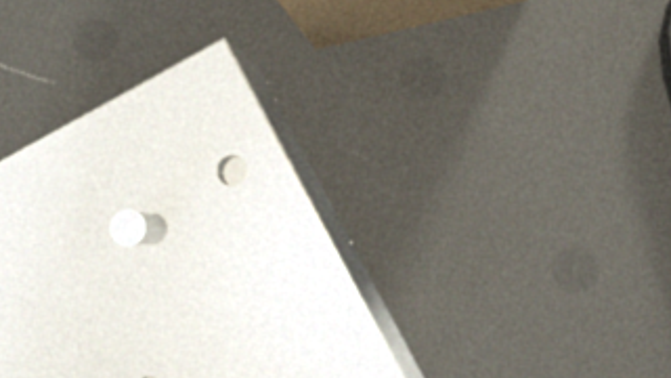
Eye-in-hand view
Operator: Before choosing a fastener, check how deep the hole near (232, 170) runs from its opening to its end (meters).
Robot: 0.007
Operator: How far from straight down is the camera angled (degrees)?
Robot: 7
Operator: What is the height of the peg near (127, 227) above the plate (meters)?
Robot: 0.016
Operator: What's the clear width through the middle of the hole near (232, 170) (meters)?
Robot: 0.006
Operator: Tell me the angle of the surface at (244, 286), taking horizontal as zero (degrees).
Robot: 0
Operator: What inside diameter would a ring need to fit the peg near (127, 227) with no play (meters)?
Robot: 0.006
